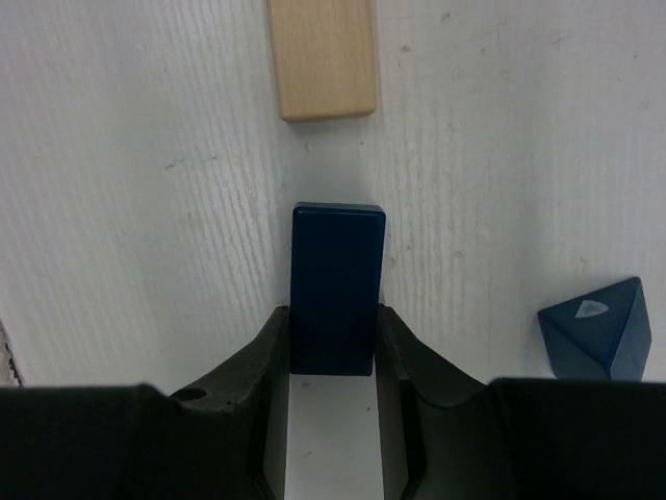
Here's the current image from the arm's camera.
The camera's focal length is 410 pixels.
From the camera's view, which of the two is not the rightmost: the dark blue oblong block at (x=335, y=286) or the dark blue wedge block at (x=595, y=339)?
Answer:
the dark blue oblong block
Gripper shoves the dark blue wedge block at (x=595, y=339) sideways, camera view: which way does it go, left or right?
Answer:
right
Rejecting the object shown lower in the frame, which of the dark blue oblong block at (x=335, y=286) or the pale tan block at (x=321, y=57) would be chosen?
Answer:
the pale tan block
